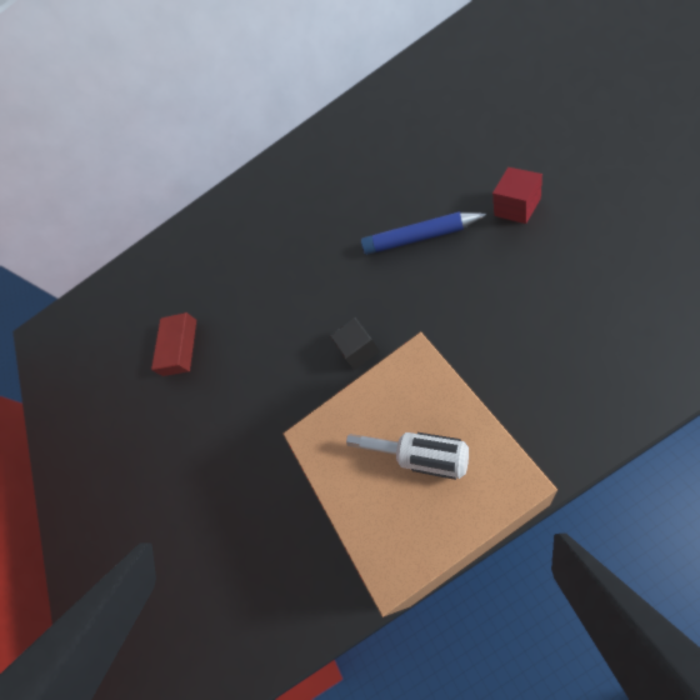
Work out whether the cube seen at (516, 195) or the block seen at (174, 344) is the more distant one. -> block
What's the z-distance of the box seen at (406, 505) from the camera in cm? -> 28.9
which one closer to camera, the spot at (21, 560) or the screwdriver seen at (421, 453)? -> screwdriver seen at (421, 453)
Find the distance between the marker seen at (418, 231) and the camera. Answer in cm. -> 45.7
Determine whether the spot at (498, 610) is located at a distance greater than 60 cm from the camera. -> yes
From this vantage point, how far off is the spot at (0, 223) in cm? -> 67.9
